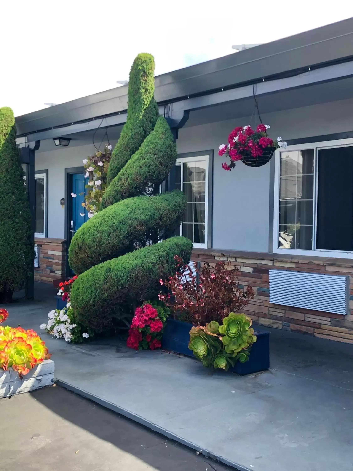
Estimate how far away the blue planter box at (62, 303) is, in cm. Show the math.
Endpoints: (60, 295), (60, 310)
Physical span ~ 20.2 cm
Span in pixels = 310 - 295 = 15 px
Focal length ~ 490 px
Distance from the camera = focal length * physical span / span in pixels = 490 * 20.2 / 15 = 659.9 cm
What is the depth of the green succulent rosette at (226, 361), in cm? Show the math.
Endpoints: (215, 355), (233, 366)
Physical span ~ 21.0 cm
Span in pixels = sqrt((233 - 215)**2 + (366 - 355)**2) = 21 px
Distance from the camera = focal length * physical span / span in pixels = 490 * 21.0 / 21 = 490.0 cm
